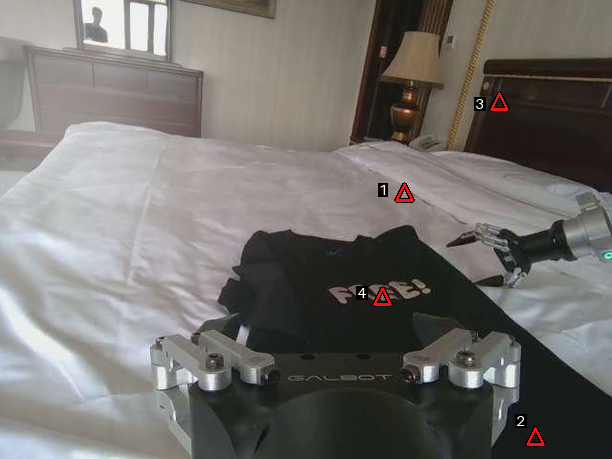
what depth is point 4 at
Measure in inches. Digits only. 23.7
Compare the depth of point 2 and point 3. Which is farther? point 3
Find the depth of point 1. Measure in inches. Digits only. 51.5
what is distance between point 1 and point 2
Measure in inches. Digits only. 39.2
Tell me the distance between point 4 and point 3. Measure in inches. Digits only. 78.5
